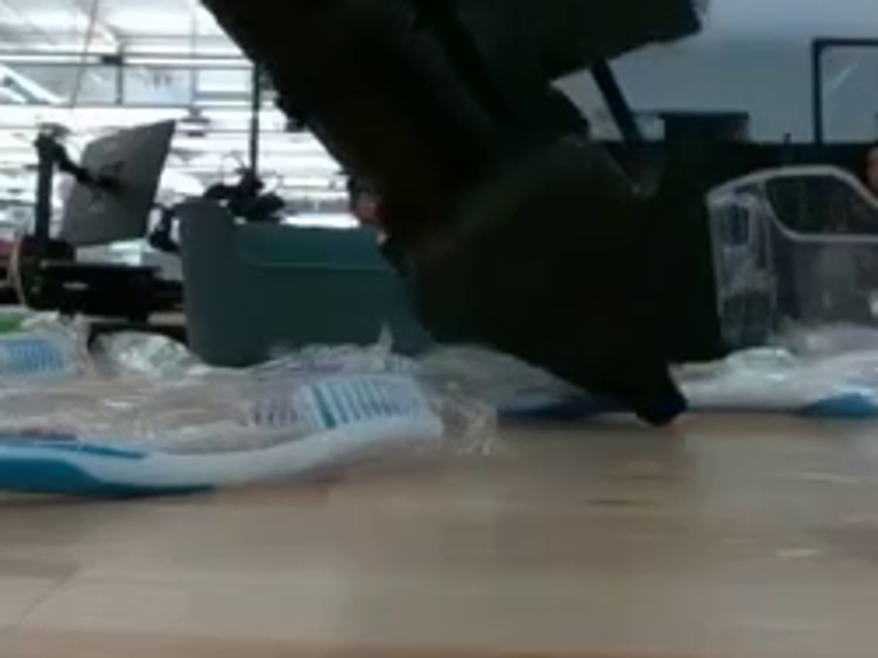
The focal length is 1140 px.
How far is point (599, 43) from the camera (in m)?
0.309
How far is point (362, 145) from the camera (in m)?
0.318
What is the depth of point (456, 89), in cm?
31.1
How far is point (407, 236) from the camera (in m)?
0.260
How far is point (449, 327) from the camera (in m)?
0.251
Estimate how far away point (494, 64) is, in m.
0.306
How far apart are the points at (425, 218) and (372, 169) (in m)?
0.061
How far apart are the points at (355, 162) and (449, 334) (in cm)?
8.6
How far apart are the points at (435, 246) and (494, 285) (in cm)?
1.5
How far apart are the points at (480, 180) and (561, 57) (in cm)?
7.3
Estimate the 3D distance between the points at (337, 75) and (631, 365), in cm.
11.7
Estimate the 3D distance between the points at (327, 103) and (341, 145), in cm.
1.4
